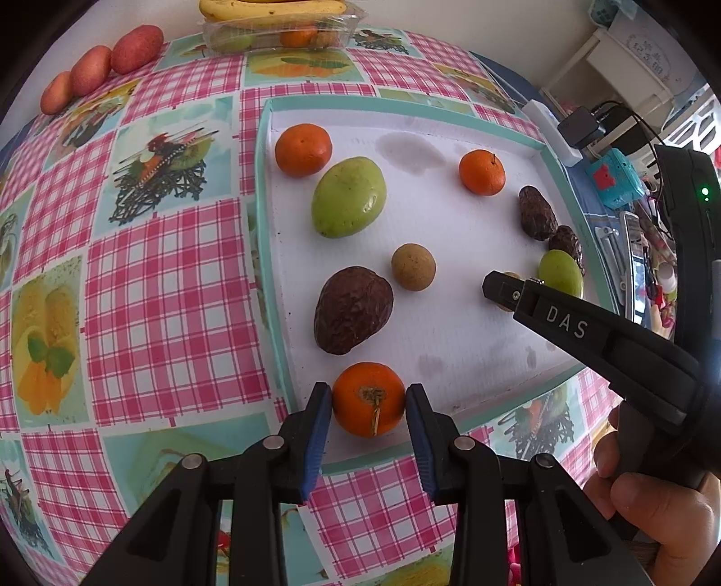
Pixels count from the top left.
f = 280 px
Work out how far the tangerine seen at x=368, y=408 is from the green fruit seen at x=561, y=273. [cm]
Approximately 17.2 centimetres.
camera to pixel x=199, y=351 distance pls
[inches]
Its depth is about 5.1 inches.
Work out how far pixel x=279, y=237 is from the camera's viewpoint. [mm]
Close to 150 millimetres.
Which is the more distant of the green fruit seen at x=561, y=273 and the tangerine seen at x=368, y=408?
The farther one is the green fruit.
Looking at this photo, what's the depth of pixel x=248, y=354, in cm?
Maybe 13.6 centimetres.
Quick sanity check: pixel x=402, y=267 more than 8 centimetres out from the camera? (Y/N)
Y
